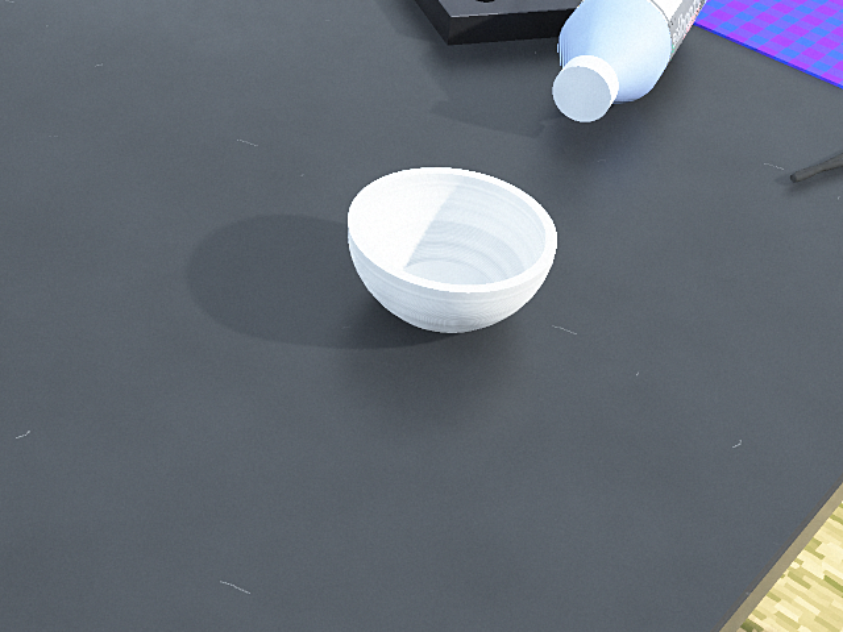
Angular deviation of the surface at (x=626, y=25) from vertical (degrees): 60 deg
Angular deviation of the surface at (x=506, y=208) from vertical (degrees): 10 deg
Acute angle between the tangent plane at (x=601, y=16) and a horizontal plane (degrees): 30 deg
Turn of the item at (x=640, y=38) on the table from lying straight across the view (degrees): 67 deg
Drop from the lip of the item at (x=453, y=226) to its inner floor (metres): 0.034 m
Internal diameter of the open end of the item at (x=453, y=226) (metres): 0.076 m
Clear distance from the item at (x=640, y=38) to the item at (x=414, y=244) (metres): 0.110 m
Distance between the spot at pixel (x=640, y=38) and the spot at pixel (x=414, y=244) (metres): 0.183 m
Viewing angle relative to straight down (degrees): 51 deg
